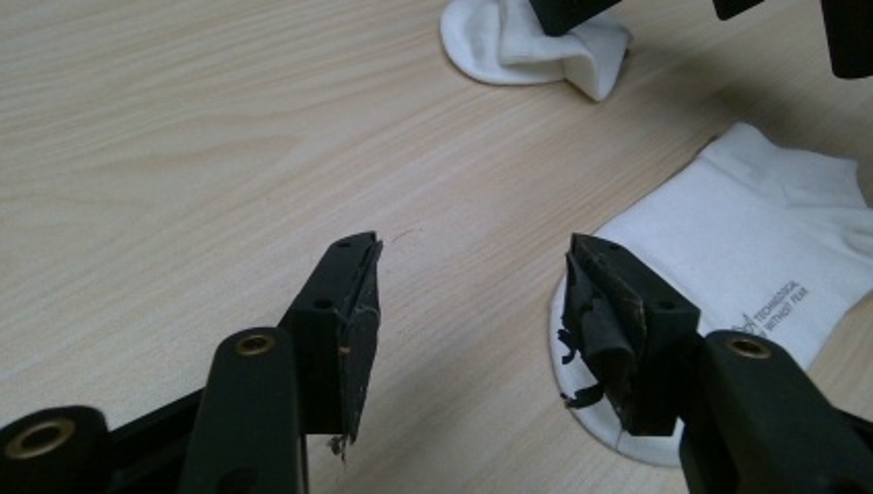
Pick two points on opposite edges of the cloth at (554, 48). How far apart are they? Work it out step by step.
Real span ≈ 8.8 cm
Edges: (441, 31), (620, 59)
Span in pixels = √((620 - 441)² + (59 - 31)²) = 181 px
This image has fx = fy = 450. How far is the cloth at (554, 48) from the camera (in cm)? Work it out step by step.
Distance = focal length × real span / span in pixels = 450 × 8.8 / 181 = 21.9 cm
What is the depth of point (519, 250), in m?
0.162
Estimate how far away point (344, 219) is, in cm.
15.7
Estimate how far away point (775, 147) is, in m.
0.211
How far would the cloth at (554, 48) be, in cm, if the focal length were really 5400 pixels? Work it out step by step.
Distance = focal length × real span / span in pixels = 5400 × 8.8 / 181 = 262.5 cm
